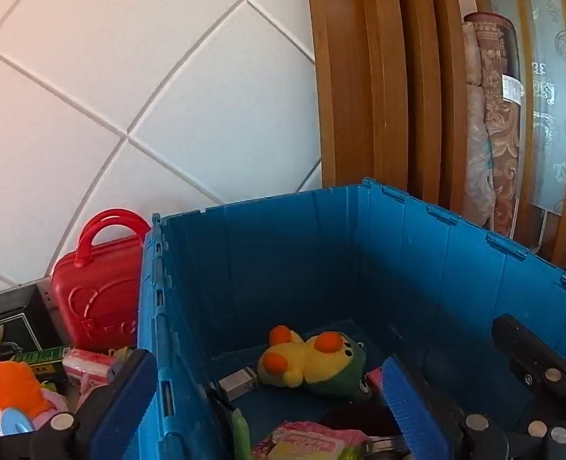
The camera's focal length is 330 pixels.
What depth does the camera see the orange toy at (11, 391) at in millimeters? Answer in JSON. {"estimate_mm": 276}
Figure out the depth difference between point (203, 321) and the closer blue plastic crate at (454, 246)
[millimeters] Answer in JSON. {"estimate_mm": 159}
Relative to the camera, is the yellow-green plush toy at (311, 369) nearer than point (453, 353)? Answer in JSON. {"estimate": false}
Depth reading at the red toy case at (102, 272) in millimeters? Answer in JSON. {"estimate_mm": 512}
